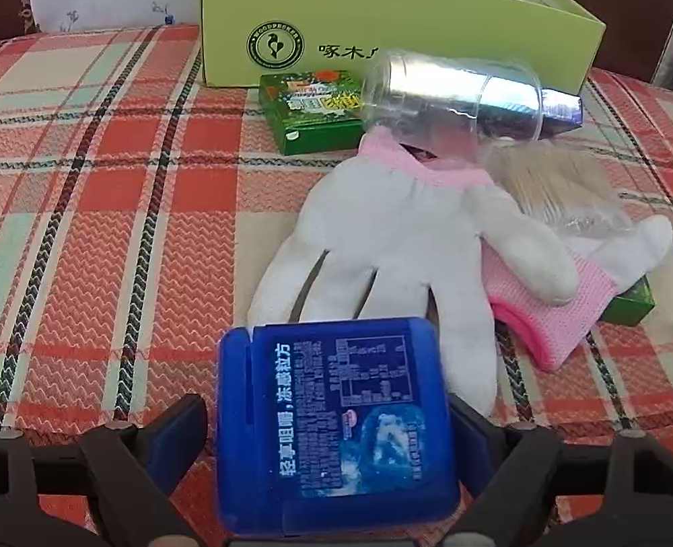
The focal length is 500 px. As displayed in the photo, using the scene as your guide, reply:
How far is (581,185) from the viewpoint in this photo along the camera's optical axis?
0.24 m

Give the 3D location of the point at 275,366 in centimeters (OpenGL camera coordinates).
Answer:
(-1.4, -2.2, -11.5)

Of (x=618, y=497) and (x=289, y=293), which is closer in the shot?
(x=618, y=497)

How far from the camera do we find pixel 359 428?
10.7cm

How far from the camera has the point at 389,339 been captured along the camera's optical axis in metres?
0.12

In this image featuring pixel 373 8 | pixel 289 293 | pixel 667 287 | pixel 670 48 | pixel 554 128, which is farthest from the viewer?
pixel 670 48

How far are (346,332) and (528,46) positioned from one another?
28.1 cm

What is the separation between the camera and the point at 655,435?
18.2 centimetres

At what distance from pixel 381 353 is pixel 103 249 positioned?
154 mm

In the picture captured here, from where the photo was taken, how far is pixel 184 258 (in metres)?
0.21

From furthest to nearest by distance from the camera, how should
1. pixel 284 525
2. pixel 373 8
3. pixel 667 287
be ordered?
pixel 373 8, pixel 667 287, pixel 284 525

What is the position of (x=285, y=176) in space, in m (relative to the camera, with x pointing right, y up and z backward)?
(-0.027, 0.051, -0.260)

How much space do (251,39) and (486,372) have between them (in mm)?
239

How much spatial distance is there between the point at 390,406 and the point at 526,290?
111 mm

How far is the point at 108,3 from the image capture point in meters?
0.38

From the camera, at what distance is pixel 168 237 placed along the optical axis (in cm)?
22.2

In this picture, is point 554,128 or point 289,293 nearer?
point 289,293

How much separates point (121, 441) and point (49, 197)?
0.19 meters

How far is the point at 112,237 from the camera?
8.55 inches

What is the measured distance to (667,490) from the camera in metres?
0.07

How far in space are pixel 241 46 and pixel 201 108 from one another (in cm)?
4.8

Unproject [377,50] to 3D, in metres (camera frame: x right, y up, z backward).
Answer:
(0.027, 0.144, -0.300)

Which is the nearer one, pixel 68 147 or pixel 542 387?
pixel 542 387
